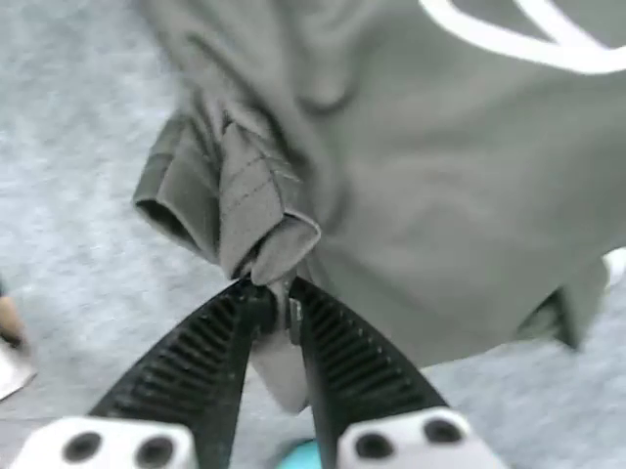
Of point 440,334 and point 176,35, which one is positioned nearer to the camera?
point 176,35

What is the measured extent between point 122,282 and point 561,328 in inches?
7.49

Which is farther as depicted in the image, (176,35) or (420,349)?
(420,349)

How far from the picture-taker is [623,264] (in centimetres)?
16.2

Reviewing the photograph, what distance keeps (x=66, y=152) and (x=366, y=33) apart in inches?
4.97

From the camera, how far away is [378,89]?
144 millimetres

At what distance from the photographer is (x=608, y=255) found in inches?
6.21

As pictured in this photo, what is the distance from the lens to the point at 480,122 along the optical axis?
0.142m

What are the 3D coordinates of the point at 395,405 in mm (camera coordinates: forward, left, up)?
(85, -17, -34)

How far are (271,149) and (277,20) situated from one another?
0.040 meters

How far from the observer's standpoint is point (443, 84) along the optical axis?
0.140 m

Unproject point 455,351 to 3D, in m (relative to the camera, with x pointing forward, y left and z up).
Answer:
(0.184, -0.061, -0.051)

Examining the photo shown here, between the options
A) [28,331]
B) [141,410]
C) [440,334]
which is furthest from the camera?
[28,331]

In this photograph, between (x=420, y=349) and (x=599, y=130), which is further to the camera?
(x=420, y=349)

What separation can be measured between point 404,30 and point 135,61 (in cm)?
9.2

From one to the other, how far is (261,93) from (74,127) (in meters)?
0.079

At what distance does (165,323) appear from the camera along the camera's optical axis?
8.68 inches

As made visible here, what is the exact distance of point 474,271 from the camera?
164mm

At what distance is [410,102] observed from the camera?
0.471 feet

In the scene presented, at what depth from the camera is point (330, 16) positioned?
135 mm

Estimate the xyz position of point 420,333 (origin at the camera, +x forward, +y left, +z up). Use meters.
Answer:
(0.182, -0.046, -0.043)

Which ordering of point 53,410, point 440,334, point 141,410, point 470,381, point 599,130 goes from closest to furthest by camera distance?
point 141,410, point 599,130, point 440,334, point 470,381, point 53,410
